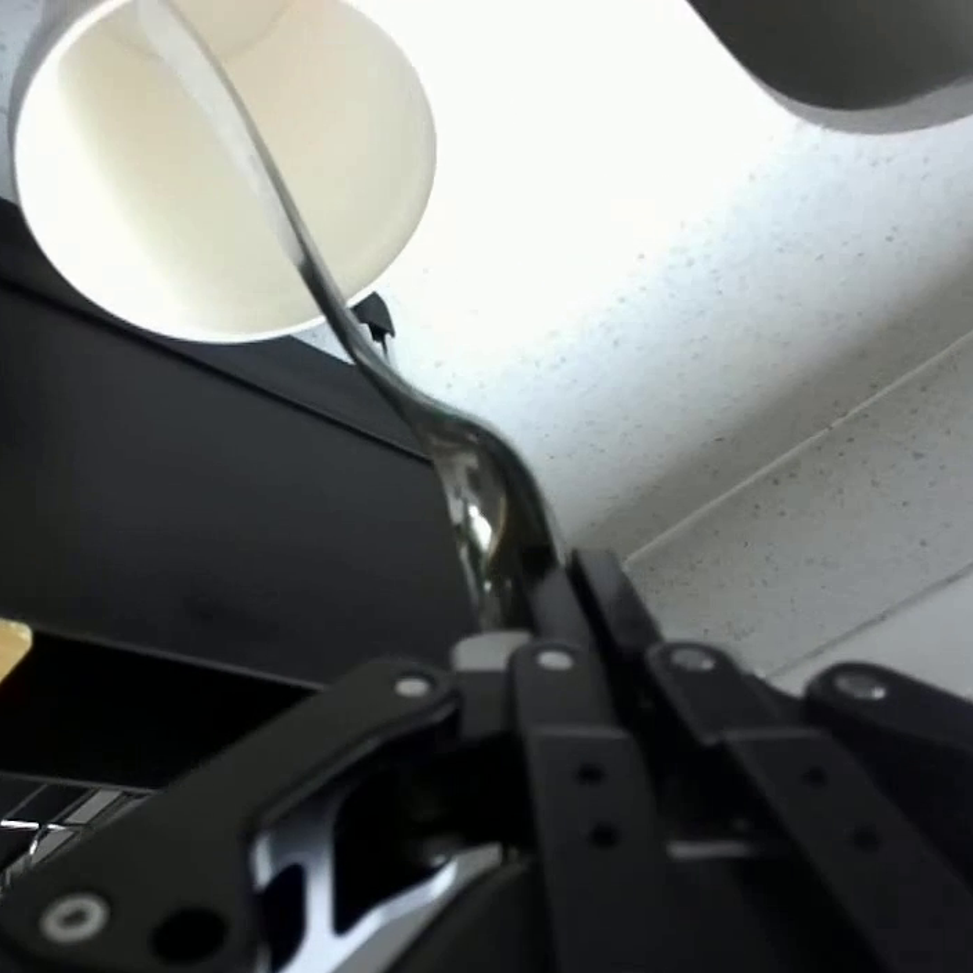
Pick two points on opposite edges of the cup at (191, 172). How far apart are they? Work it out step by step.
Real span ≈ 8.7 cm
Edge pixels: (14, 172), (434, 172)
Span in the image = 434 − 14 = 420 px
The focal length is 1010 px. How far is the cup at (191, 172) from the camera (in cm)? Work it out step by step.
Distance from the camera = focal length × real span / span in the image = 1010 × 8.7 / 420 = 20.9 cm
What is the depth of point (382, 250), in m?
0.23
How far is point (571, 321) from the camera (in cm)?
43.5
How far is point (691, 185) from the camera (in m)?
0.39
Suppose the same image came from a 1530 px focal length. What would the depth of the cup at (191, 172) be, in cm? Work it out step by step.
Distance from the camera = focal length × real span / span in the image = 1530 × 8.7 / 420 = 31.7 cm
